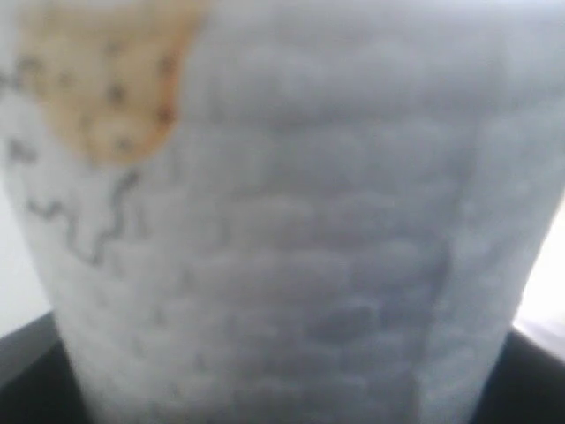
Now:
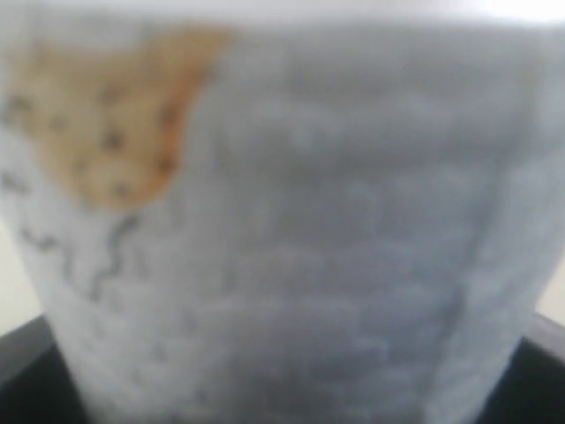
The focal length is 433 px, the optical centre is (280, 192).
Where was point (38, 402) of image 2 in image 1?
on the gripper
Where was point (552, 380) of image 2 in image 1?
on the gripper
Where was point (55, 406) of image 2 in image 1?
on the gripper
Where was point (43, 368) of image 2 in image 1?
on the gripper
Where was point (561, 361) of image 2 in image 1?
on the gripper
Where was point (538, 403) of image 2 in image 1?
on the gripper
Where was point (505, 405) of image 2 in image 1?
on the gripper
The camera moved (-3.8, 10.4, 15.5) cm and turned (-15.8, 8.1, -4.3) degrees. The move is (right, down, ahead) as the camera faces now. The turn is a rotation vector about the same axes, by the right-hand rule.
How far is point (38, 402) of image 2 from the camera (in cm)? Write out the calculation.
In image 1: it moves with the camera, so can't triangulate
Depth by eye ~ 5.3 cm
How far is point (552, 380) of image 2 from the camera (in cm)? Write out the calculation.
In image 1: it moves with the camera, so can't triangulate
Depth by eye ~ 6.2 cm
